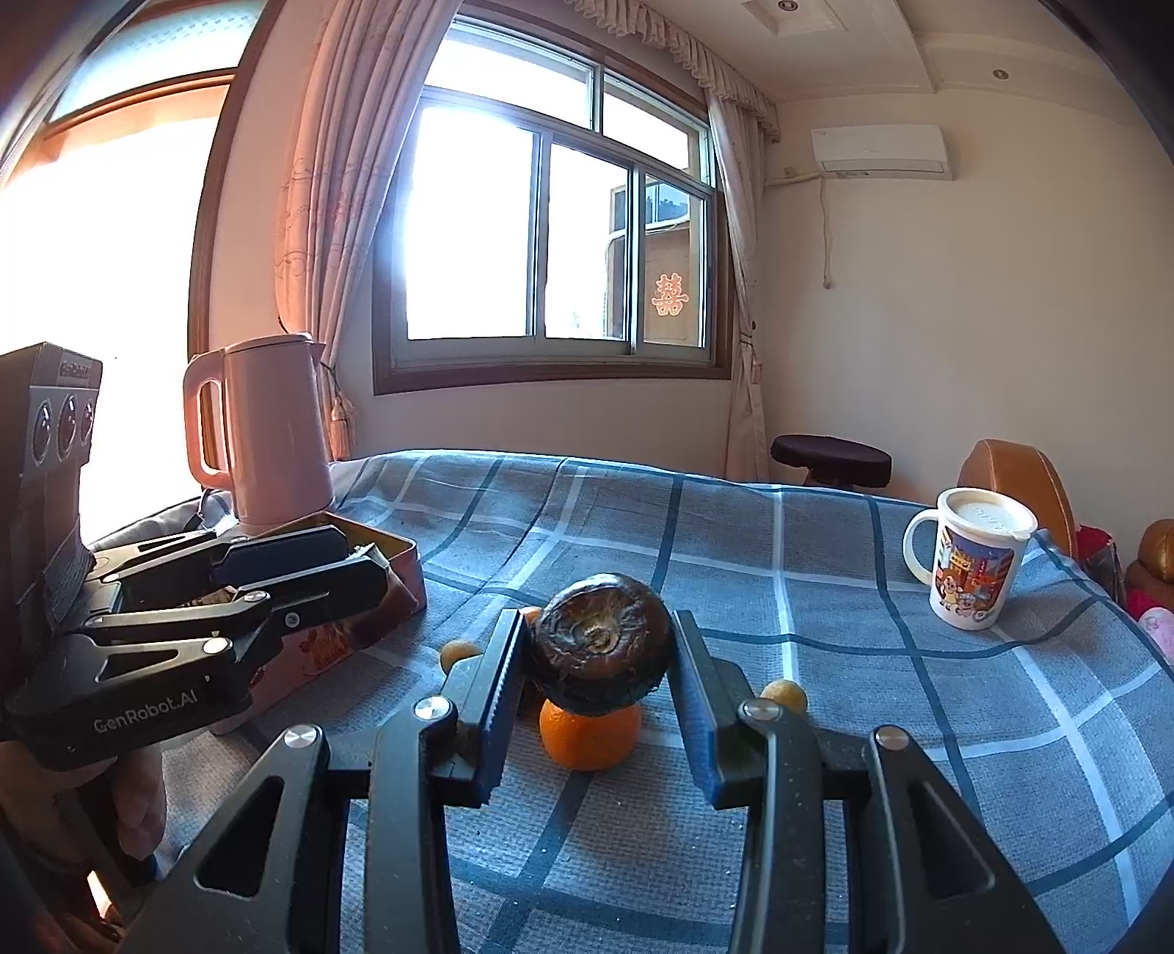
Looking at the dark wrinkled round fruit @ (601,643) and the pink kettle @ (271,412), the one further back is the pink kettle.
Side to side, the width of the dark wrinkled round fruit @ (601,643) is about 4 cm.
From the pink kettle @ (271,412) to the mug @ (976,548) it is 68 cm.
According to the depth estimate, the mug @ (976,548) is 25 cm from the camera.
